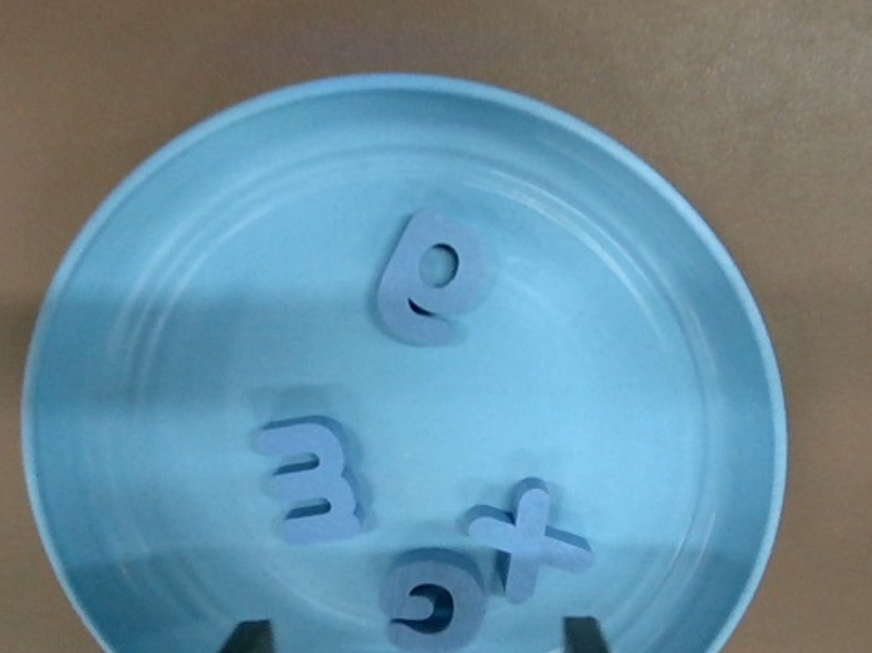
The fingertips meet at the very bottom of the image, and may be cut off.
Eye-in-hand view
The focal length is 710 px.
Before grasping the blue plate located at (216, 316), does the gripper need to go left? Yes
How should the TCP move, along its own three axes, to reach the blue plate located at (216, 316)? Left: 0.056 metres / up: 0.075 metres / forward: 0.037 metres
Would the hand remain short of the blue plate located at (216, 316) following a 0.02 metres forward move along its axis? Yes
